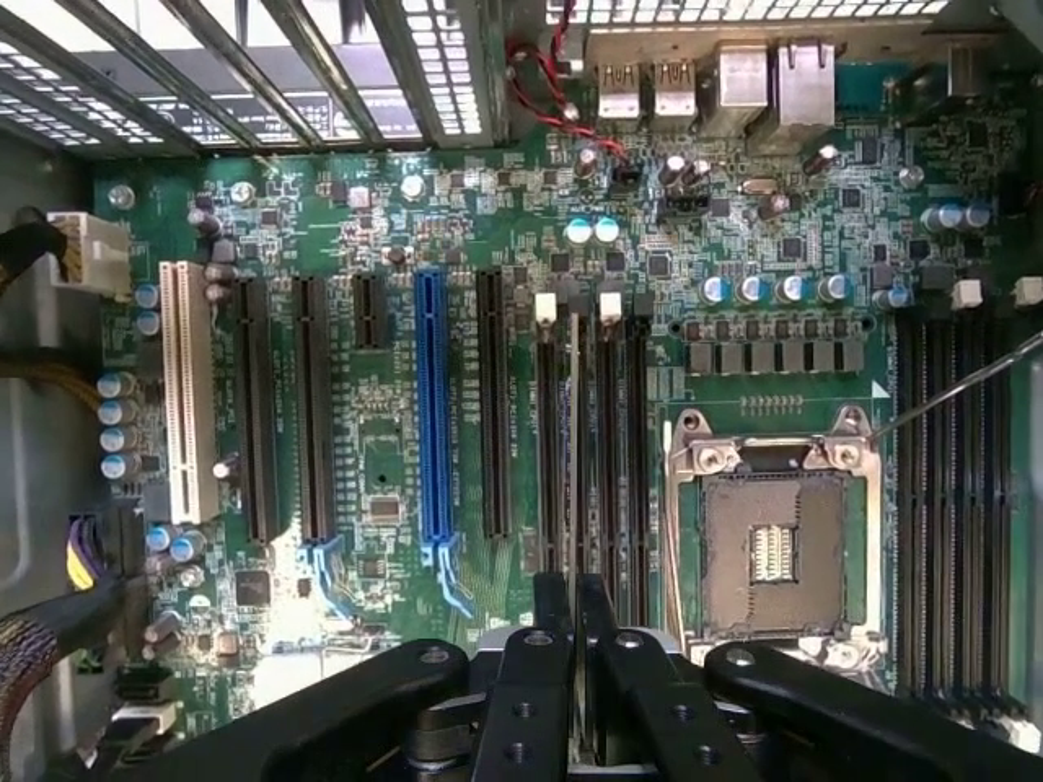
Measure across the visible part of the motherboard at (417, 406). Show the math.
Actual size ≈ 29.3 cm
Endpoints: (110, 426), (964, 372)
Apparent size = √((964 - 110)² + (426 - 372)²) = 856 px
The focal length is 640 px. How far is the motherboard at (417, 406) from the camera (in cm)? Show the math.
Depth = focal length × actual size / apparent size = 640 × 29.3 / 856 = 21.9 cm
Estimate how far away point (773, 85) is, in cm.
19.1
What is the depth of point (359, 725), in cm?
8.6
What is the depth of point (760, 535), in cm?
22.1
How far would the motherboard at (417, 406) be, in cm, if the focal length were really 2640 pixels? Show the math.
Depth = focal length × actual size / apparent size = 2640 × 29.3 / 856 = 90.4 cm
